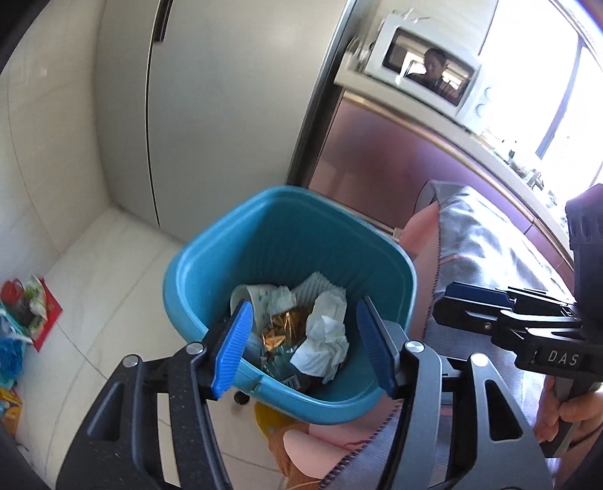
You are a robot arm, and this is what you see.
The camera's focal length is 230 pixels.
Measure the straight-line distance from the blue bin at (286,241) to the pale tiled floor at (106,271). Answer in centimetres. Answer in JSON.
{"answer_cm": 93.6}
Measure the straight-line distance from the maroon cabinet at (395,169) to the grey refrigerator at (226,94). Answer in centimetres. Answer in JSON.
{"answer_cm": 47.0}
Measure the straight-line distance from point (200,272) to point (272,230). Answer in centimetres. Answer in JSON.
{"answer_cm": 10.6}
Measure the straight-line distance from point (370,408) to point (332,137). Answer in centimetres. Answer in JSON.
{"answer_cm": 58.3}
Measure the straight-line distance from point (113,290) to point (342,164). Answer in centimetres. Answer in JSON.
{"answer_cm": 96.2}
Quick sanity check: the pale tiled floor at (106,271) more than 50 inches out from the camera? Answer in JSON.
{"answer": false}
